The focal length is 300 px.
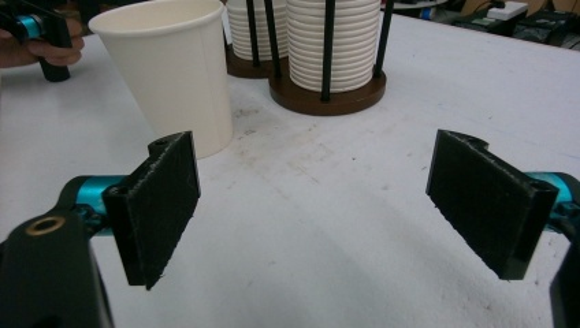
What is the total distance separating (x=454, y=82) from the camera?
27.6 centimetres

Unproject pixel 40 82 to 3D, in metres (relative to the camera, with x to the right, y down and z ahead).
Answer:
(-0.287, -0.094, 0.340)

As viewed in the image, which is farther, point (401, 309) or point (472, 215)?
point (401, 309)

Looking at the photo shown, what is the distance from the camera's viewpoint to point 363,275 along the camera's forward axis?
13.5 centimetres

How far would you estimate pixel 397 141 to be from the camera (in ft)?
0.693

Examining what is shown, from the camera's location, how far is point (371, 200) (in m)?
0.170

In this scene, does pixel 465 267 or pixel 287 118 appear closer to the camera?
pixel 465 267

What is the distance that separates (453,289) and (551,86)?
24.0 centimetres

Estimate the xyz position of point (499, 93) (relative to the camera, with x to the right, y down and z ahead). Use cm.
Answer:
(18.2, -6.1, 25.5)

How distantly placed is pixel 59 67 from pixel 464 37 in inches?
18.74

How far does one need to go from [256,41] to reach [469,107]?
0.199 meters

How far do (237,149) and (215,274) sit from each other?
98mm

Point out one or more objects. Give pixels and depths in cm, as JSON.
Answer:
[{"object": "cup", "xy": [170, 71], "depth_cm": 16.2}]

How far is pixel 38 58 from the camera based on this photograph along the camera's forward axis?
0.315 m

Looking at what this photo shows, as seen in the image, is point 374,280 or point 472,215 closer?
point 472,215

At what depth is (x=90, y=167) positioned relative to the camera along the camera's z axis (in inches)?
8.28

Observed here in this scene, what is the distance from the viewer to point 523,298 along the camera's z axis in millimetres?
123

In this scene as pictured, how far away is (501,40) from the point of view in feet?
1.161
